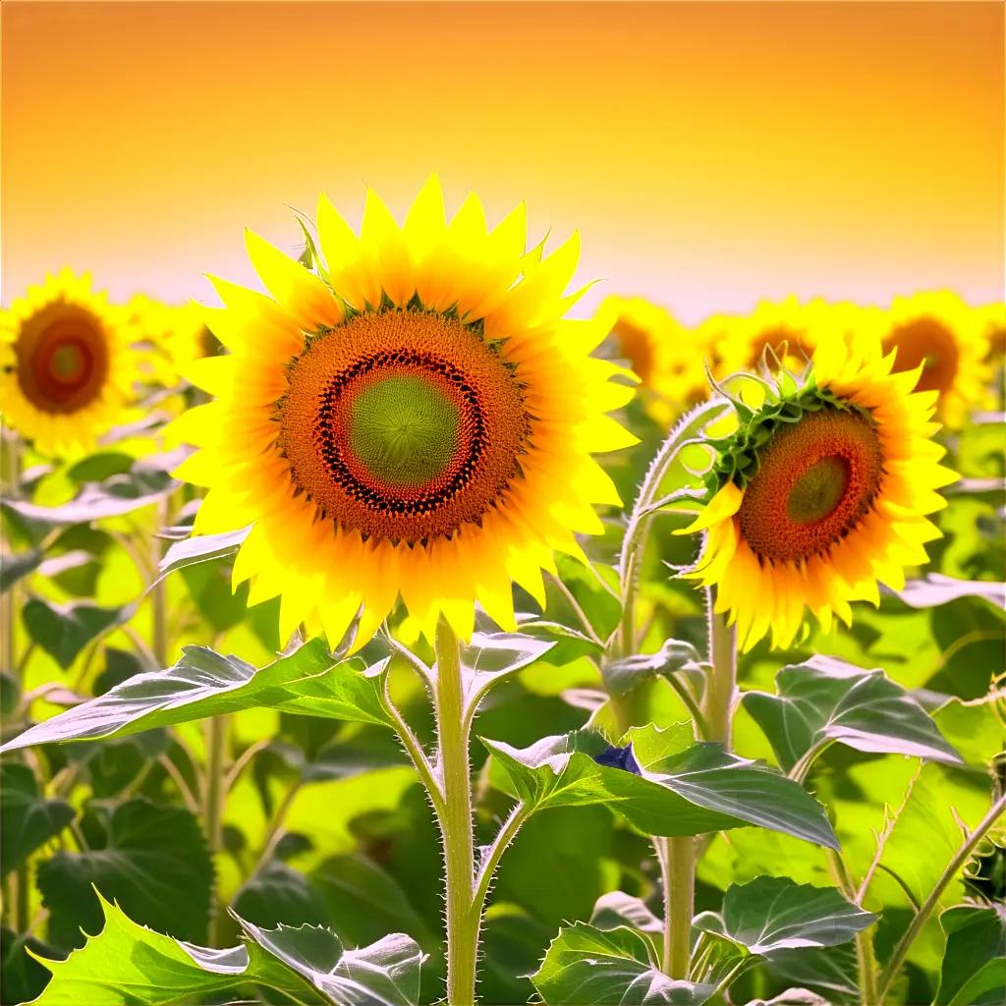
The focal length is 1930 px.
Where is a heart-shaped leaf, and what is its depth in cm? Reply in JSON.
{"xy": [661, 785], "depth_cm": 74.5}
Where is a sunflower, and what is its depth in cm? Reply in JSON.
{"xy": [406, 419], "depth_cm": 81.9}
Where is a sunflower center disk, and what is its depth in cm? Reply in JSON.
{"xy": [402, 424], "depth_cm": 81.9}
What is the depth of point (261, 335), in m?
0.793
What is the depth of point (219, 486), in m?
0.804
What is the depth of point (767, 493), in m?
0.895
